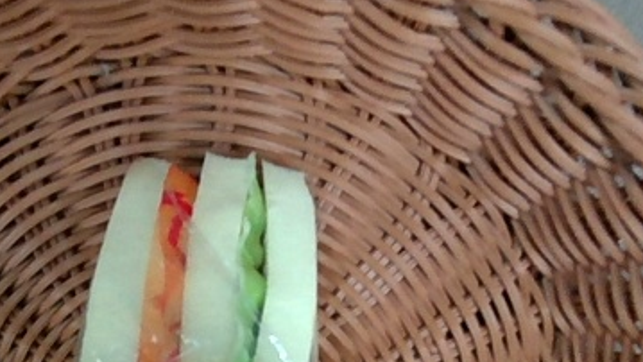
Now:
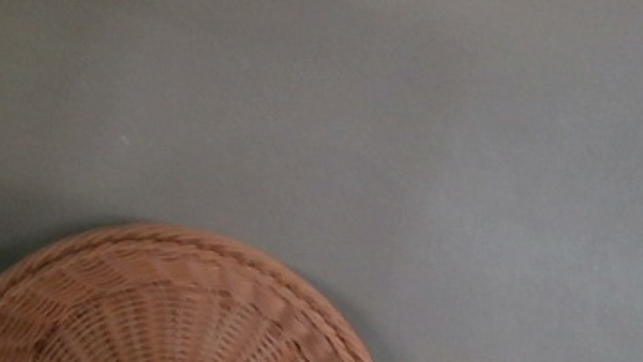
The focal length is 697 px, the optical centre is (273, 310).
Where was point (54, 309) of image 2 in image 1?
[48, 37]
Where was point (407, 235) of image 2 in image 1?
out of view
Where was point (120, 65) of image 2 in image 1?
out of view
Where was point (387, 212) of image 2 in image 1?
out of view
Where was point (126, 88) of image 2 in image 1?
out of view
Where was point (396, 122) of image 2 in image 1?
out of view
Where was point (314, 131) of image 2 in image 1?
out of view
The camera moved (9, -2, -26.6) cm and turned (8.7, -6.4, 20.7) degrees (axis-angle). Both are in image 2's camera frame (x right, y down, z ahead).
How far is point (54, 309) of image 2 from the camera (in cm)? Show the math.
Match in image 1: (48, 37)
Lens distortion: small
Without the rotation = (48, 37) rotated by (-8.7, 6.4, -20.7) degrees = (79, 233)
Parallax in y = 233 − 309 = -76 px
Pixels from centre = 233 − 310 = -77 px
Depth = (focal length × move down − pixels from centre × move ahead) ÷ parallax = (697 × (-2) − (-77) × (-26.6)) ÷ (-76) = (-1394 − 2048.2) ÷ (-76) = -3442.2 ÷ (-76) = 45.3 cm
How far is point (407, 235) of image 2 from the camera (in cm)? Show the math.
Match in image 1: out of view, so can't triangulate
Depth by eye ≈ 45.1 cm
